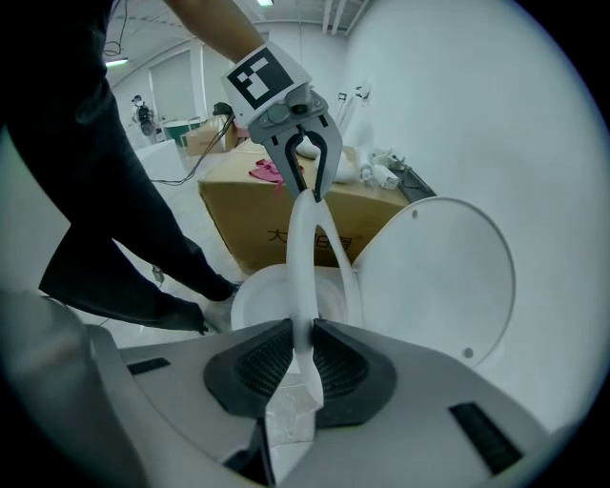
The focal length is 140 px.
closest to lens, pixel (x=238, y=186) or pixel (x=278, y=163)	pixel (x=278, y=163)
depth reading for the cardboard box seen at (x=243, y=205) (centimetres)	42.9
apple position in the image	Not in the image.
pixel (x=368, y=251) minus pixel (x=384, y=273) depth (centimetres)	7.2
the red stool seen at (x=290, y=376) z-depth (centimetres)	Not in the image.
